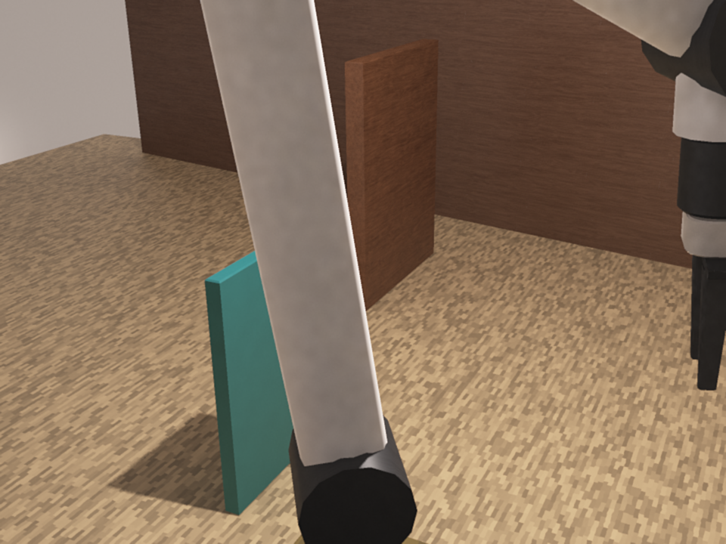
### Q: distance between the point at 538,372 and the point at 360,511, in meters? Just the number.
2.4

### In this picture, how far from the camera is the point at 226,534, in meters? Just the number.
2.2

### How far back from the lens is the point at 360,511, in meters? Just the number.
0.6

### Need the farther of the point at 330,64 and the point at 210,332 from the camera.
point at 330,64

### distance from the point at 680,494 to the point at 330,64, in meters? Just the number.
3.1

